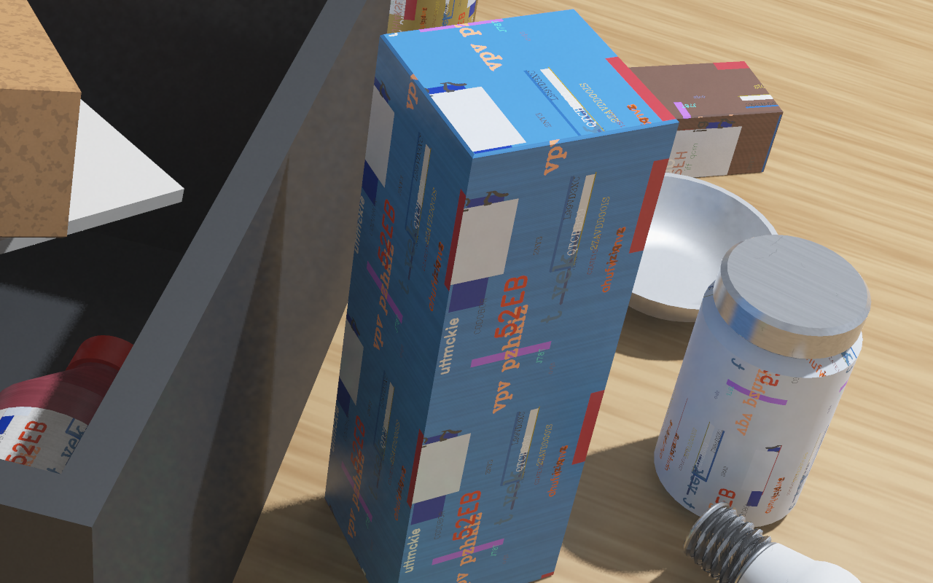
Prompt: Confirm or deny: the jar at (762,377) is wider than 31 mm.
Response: Yes

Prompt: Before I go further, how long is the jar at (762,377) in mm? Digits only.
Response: 105

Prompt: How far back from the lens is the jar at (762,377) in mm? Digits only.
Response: 548

